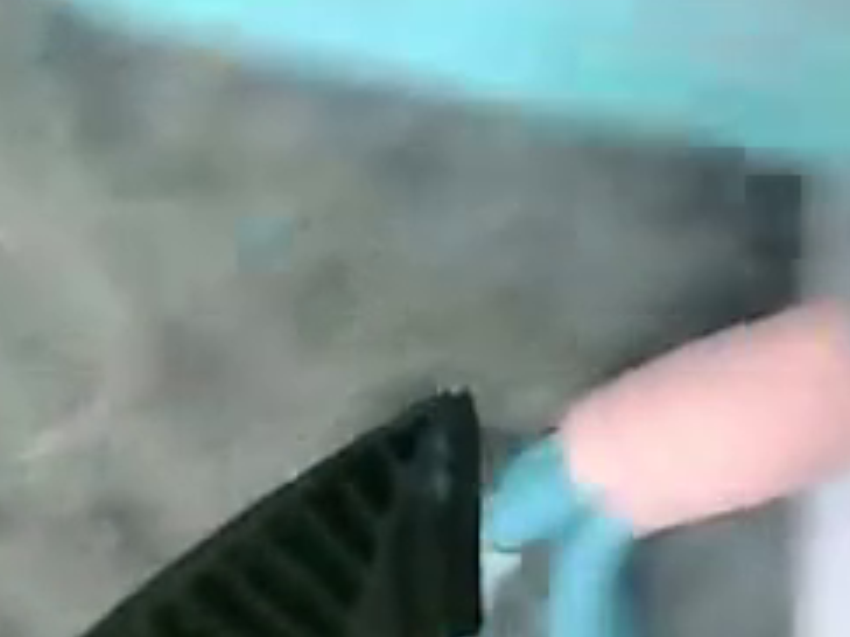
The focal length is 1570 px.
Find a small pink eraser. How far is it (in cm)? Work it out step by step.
Pixel: (760, 411)
Edges: (699, 340), (764, 503)
Apparent size = √((764 − 699)² + (503 − 340)²) = 175 px
Physical size ≈ 1.7 cm
Distance = focal length × physical size / apparent size = 1570 × 1.7 / 175 = 15.3 cm
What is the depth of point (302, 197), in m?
0.15
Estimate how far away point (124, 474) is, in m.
0.16
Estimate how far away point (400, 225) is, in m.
0.15
